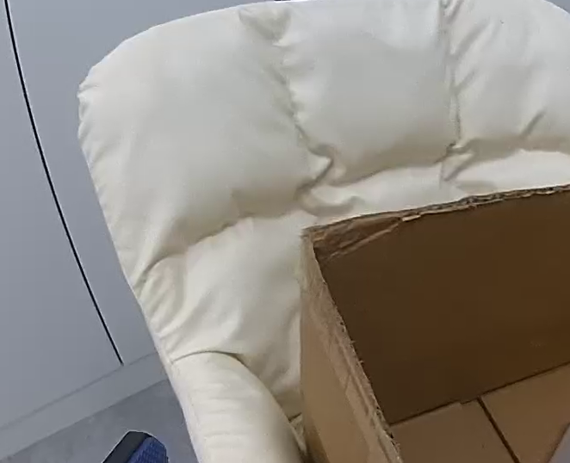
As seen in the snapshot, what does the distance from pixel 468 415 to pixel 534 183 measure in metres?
0.242

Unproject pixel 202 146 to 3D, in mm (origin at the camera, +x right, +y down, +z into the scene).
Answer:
(-62, -63, 386)

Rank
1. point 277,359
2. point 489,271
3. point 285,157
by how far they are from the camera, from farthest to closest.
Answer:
point 285,157 → point 277,359 → point 489,271

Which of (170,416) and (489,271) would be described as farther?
(170,416)

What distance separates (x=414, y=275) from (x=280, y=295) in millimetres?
128

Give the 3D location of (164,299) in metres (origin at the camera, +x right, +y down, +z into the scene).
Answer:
(-0.088, 0.048, 0.377)

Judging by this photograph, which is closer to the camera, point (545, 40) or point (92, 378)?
point (545, 40)

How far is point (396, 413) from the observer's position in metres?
0.396

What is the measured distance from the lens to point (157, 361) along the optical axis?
3.238 ft

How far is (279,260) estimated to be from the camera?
0.414 meters

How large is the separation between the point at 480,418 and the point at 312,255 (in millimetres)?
261

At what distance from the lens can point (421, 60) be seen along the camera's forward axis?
0.462m

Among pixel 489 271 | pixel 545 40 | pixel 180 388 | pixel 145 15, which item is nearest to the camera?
pixel 489 271

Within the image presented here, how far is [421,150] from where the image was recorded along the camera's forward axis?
0.491m

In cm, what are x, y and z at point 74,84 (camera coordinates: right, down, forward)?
(-29.0, -20.0, 66.0)

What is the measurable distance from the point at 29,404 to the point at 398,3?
881 mm

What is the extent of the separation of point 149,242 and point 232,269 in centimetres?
6.7

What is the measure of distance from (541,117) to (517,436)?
0.309 meters

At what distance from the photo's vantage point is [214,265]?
0.392 m

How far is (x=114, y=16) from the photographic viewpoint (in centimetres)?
64.0

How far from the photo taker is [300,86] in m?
0.439

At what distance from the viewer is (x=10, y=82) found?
2.005ft

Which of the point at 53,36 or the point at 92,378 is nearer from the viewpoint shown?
the point at 53,36
